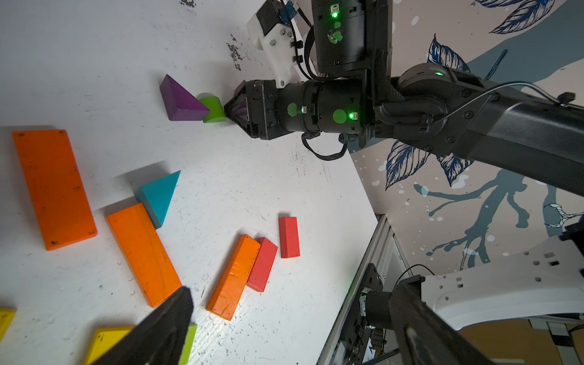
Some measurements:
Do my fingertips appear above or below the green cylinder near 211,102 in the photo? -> below
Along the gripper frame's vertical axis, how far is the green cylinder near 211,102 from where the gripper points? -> 0.048 m up
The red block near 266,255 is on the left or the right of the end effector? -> left
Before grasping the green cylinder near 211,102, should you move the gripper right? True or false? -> false
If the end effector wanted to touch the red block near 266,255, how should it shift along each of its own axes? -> 0.034 m left, then 0.134 m down, then 0.151 m forward
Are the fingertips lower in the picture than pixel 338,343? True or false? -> false
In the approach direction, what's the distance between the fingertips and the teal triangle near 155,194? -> approximately 0.108 m
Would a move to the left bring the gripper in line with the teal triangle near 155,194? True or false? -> true
